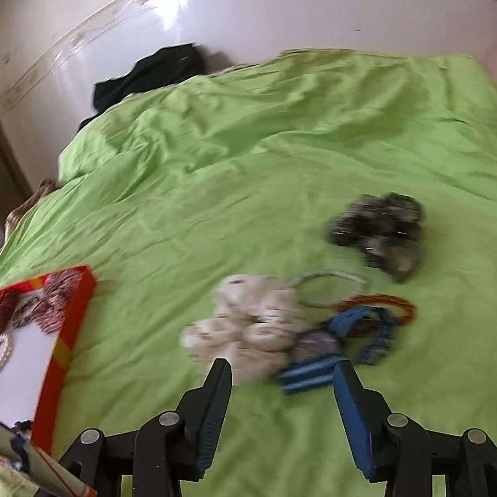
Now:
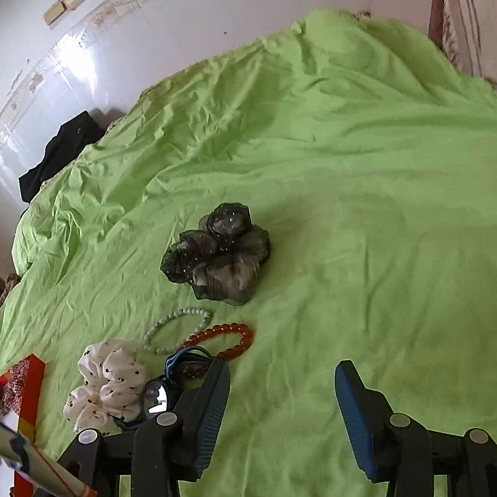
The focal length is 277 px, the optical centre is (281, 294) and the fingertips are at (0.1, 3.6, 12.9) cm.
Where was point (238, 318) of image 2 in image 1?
[399, 294]
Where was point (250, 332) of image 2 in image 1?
[413, 308]
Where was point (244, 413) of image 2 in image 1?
[415, 372]
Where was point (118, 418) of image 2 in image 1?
[272, 362]
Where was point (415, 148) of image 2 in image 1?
out of view
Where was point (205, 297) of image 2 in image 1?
[376, 267]
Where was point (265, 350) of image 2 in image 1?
[434, 325]
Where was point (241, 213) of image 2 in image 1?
[418, 210]
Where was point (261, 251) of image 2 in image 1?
[419, 245]
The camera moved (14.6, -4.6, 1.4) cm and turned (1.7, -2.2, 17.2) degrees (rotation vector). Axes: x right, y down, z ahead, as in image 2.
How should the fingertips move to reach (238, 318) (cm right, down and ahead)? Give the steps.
In image 1: (399, 294)
Lens distortion: small
With the camera's turn undone = (399, 294) rotated by (-1.7, 2.2, -17.2) degrees = (407, 265)
Shift in x = 407 - 238 = 169 px
Pixels from centre = 407 - 281 = 126 px
Depth = (focal length · move right - pixels from centre · move ahead) / shift = (277 · 14.6 - 126 · 1.4) / 169 = (4044.2 - 176.4) / 169 = 3867.8 / 169 = 22.9 cm
Right of the camera = (x - centre x) · depth / focal length = (238 - 281) · 22.9 / 277 = -3.6 cm
Down from the camera = (y - centre y) · depth / focal length = (318 - 294) · 22.9 / 277 = 2.0 cm
Offset = (right, down, depth) - fingertips = (-3.6, 2.0, 22.9) - (0.1, 3.6, 12.9) = (-3.7, -1.6, 10.0) cm
If I closed now, would that point be between the fingertips? no
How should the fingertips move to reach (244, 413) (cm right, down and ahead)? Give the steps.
In image 1: (415, 372)
Lens distortion: too large to triangulate
Depth ≈ 16.7 cm
Right of the camera ≈ -2.4 cm
Down from the camera ≈ 7.7 cm
Offset = (right, down, depth) - fingertips = (-2.4, 7.7, 16.7) - (0.1, 3.6, 12.9) = (-2.5, 4.1, 3.8) cm
If I closed now, would that point be between the fingertips? no
